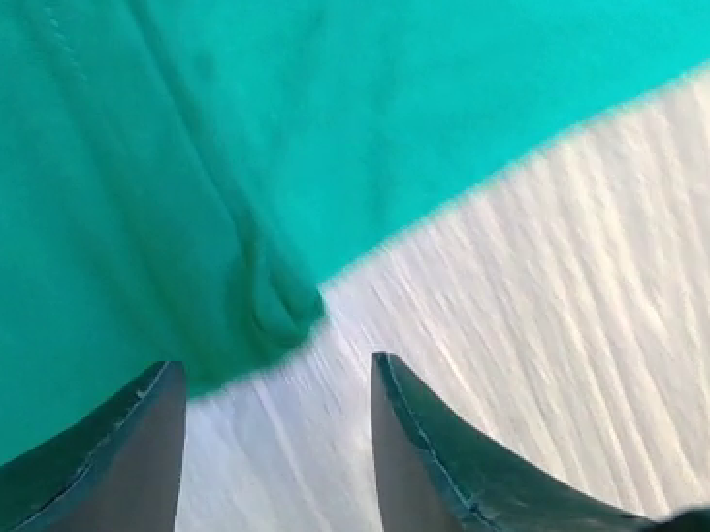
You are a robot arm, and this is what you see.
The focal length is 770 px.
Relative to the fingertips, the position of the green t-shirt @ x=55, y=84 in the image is higher.
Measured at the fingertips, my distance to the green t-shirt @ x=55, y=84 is 7.0 centimeters.
